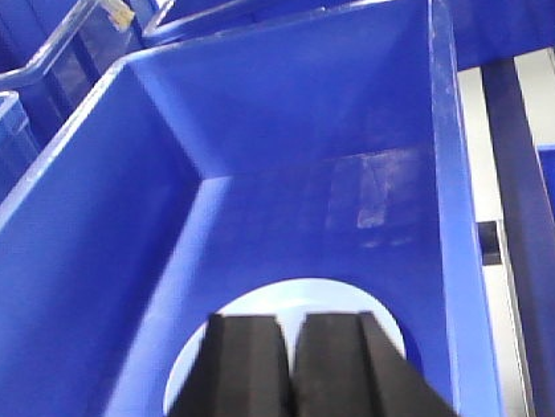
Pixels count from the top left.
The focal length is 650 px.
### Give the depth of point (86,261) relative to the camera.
Close to 23 inches.

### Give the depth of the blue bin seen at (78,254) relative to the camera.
Close to 22 inches.

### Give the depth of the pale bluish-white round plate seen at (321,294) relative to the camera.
Close to 22 inches.

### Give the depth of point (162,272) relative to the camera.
Close to 26 inches.

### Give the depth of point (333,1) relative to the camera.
Close to 28 inches.

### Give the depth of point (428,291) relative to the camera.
Close to 21 inches.

